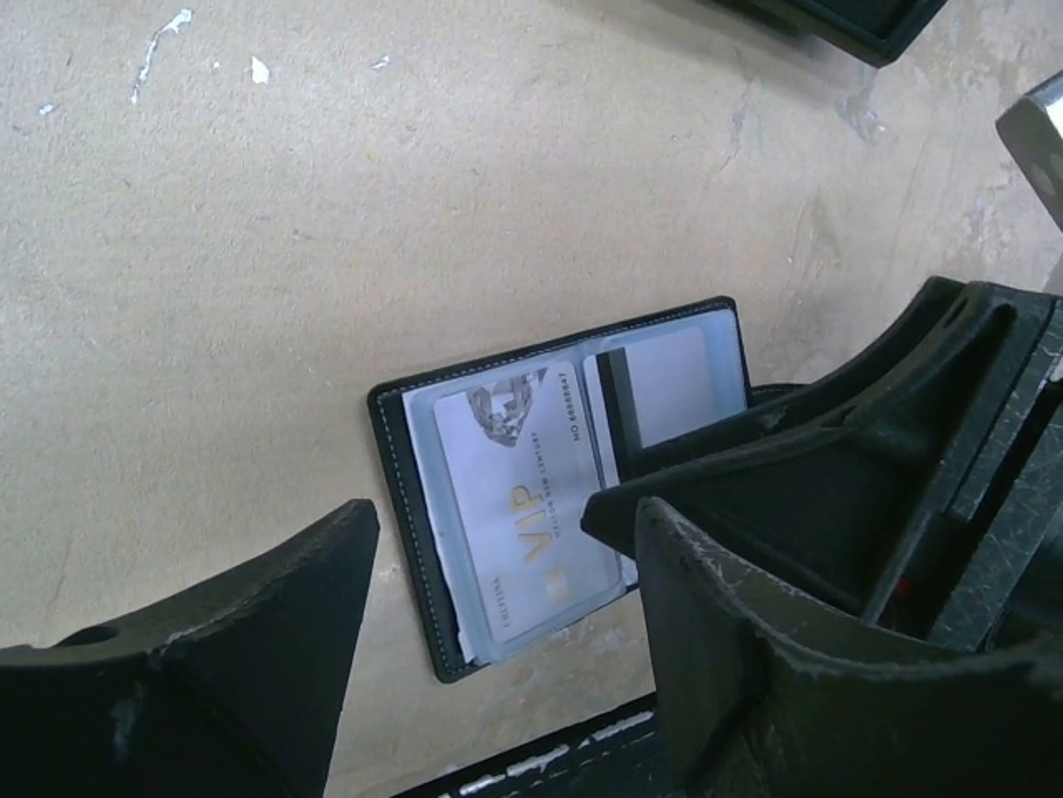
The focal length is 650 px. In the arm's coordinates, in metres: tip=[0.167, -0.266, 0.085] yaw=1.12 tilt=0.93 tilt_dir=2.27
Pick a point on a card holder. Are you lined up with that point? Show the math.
Card holder: at (389, 411)
Going straight down, the gripper lands at: (414, 480)
Error right in the image ≈ -0.008 m
Error up in the image ≈ 0.022 m
Image right, in the arm's axes = (cos(yaw), sin(yaw)) = (cos(1.12), sin(1.12)) = (0.436, 0.900)
Image up, in the arm's axes = (-sin(yaw), cos(yaw)) = (-0.900, 0.436)
Move = error right · image right + error up · image up = -0.008 · (0.436, 0.900) + 0.022 · (-0.900, 0.436) = (-0.023, 0.002) m
Target = tip + move = (0.167, -0.266) + (-0.023, 0.002) = (0.144, -0.264) m
Length of the move = √((-0.023)² + 0.002²) = 0.023 m
Lined up (within 0.02 m)? 0.023 ≥ 0.02, so no
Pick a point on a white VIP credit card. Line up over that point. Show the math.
White VIP credit card: at (515, 436)
Going straight down, the gripper lands at: (414, 480)
Error right in the image ≈ 0.034 m
Error up in the image ≈ 0.013 m
Image right, in the arm's axes = (cos(yaw), sin(yaw)) = (cos(1.12), sin(1.12)) = (0.436, 0.900)
Image up, in the arm's axes = (-sin(yaw), cos(yaw)) = (-0.900, 0.436)
Move = error right · image right + error up · image up = 0.034 · (0.436, 0.900) + 0.013 · (-0.900, 0.436) = (0.003, 0.036) m
Target = tip + move = (0.167, -0.266) + (0.003, 0.036) = (0.170, -0.230) m
Length of the move = √(0.003² + 0.036²) = 0.036 m
Lined up before the move (within 0.02 m)? 0.036 ≥ 0.02, so no
